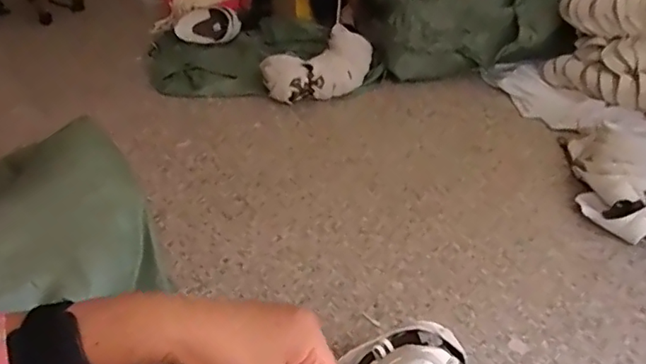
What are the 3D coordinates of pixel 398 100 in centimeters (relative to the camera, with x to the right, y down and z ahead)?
(24.1, -25.9, 168.9)

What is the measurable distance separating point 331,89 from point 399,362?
98.3 centimetres

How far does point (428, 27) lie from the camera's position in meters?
1.701

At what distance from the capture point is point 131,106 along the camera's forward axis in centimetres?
163.4

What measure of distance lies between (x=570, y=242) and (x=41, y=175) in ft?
3.690

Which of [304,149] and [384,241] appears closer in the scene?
[384,241]

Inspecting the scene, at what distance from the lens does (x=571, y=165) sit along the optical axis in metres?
1.399

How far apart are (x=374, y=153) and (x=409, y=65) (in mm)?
448

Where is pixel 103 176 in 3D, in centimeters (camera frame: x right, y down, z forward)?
(-38.8, -0.9, 94.0)

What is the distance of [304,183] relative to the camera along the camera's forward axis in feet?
4.376

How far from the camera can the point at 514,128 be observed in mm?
1576

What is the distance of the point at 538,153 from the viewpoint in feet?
4.821

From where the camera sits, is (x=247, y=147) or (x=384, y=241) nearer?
(x=384, y=241)

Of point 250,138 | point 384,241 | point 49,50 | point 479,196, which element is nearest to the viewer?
point 384,241

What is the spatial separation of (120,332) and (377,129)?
127.3 centimetres

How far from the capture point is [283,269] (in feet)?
3.668

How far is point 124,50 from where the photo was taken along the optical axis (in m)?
1.729

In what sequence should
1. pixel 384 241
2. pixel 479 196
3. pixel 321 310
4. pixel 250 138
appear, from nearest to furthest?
pixel 321 310, pixel 384 241, pixel 479 196, pixel 250 138

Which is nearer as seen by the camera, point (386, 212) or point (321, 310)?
point (321, 310)

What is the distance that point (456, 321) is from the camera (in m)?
1.023

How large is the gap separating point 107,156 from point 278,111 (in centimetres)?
73.3

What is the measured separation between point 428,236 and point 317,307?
0.323 m

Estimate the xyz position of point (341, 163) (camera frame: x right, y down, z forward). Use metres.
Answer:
(0.048, -0.048, 1.403)
